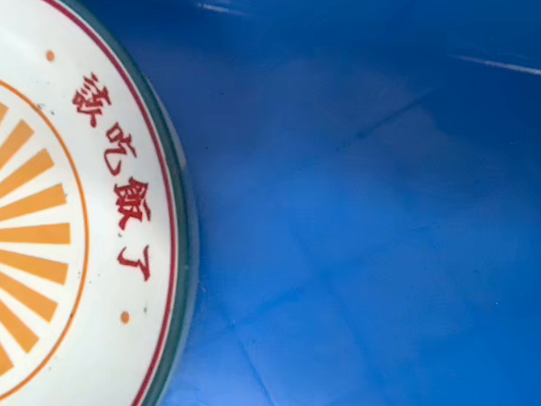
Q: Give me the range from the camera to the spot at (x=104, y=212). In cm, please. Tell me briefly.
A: Close to 19.0 cm.
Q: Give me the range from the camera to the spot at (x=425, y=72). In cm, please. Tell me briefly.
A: Close to 22.1 cm.
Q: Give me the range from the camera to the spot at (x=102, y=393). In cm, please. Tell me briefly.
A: Close to 18.1 cm.
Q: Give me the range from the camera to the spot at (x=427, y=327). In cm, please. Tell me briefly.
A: Close to 21.8 cm.
